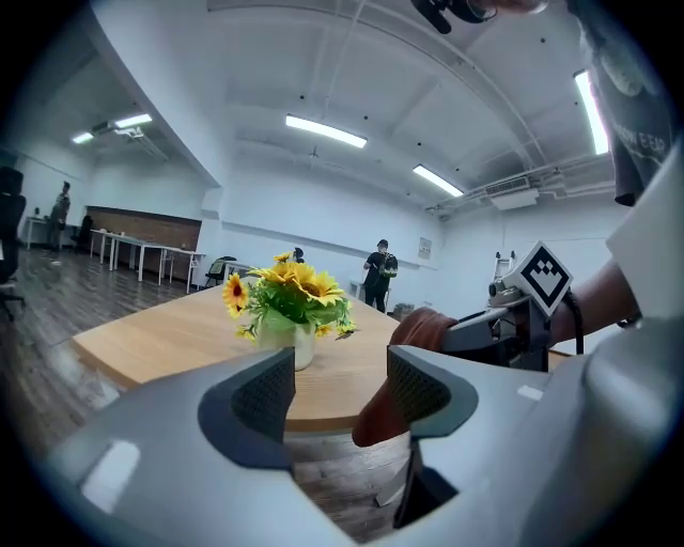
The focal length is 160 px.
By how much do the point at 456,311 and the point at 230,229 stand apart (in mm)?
5692

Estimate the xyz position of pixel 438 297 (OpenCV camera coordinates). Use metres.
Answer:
(2.819, 0.786, 4.234)

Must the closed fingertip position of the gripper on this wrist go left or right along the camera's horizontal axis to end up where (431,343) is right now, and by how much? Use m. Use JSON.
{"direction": "right", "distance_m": 0.097}

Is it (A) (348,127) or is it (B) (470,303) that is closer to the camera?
(A) (348,127)

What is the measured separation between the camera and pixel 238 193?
280.9 centimetres

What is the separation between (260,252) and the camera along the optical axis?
123.45 inches

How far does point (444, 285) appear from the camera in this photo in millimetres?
4147

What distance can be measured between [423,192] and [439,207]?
55.5cm

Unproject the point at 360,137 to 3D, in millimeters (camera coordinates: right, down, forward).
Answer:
(275, -1915, 1916)

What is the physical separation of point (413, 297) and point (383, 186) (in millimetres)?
3040

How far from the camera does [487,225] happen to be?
121.64 inches

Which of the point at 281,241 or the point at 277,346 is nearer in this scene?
the point at 277,346

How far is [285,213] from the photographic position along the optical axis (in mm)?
3134

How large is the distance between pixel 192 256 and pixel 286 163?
265.6 centimetres

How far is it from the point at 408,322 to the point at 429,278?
4841 mm

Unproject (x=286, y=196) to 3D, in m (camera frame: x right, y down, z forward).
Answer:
(-1.140, -1.561, 3.101)

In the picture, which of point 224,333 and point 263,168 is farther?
point 263,168

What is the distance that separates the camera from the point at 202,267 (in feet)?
8.63

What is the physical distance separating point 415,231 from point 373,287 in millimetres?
2275

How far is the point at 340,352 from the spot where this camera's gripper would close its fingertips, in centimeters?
25.2

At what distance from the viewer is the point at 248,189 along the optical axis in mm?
2858

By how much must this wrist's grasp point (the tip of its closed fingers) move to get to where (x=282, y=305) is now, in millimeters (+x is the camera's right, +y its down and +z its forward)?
(-90, -5, 105)

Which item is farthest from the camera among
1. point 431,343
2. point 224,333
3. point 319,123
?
point 319,123

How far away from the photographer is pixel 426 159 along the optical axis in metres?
2.60

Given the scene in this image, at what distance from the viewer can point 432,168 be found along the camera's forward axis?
2659 millimetres

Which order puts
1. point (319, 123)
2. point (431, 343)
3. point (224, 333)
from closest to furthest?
point (431, 343) → point (224, 333) → point (319, 123)

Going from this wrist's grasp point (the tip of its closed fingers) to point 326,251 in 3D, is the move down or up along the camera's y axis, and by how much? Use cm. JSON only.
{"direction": "up", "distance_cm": 47.2}
